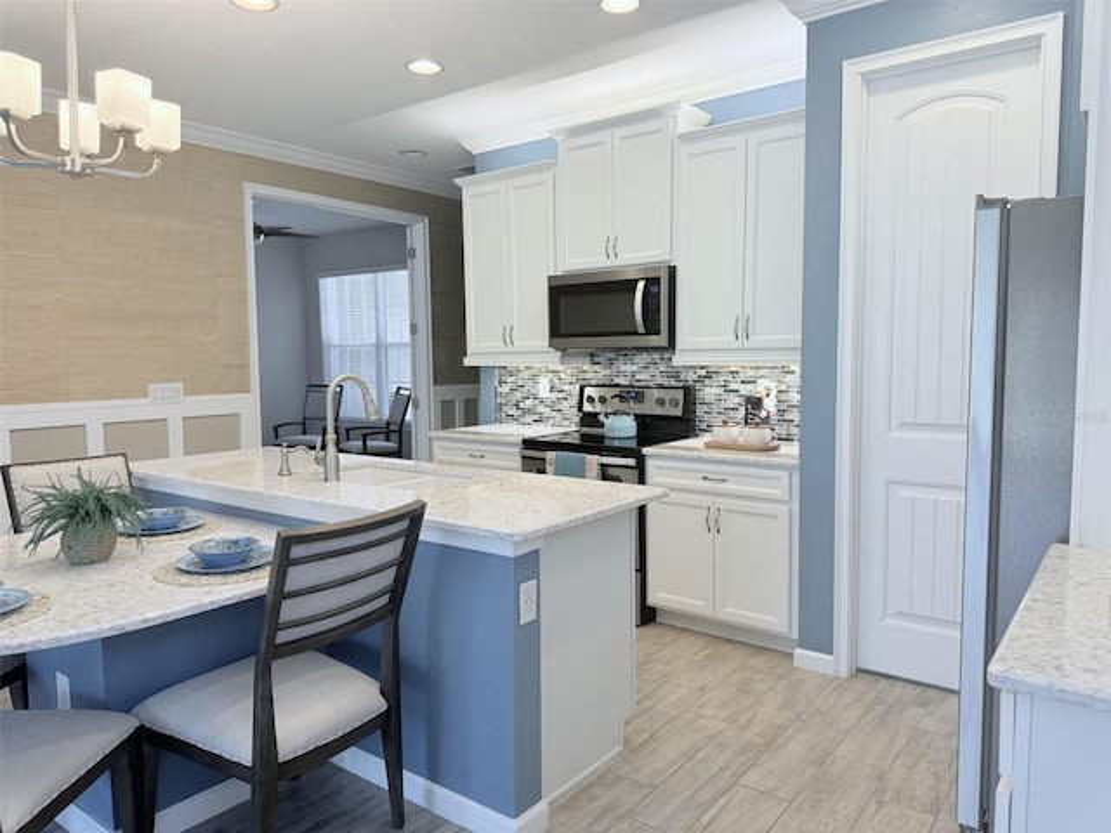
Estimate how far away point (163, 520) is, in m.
2.520
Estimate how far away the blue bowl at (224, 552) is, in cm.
210.5
